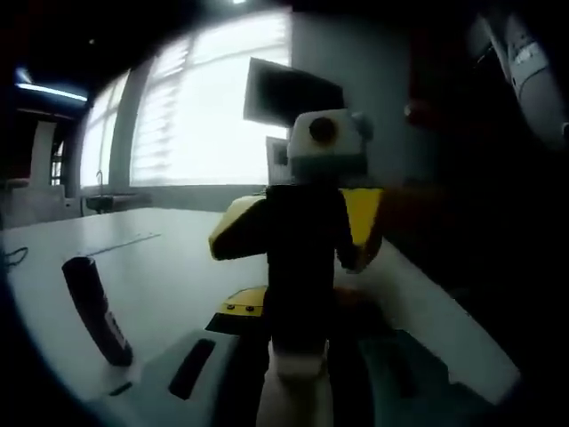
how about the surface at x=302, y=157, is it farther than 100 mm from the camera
yes
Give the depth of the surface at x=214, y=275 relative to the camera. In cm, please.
25.7
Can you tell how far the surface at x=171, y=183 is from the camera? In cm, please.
139.0
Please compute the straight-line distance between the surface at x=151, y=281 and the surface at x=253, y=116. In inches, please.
32.0
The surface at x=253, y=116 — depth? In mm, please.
806
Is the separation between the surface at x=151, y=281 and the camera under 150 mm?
no
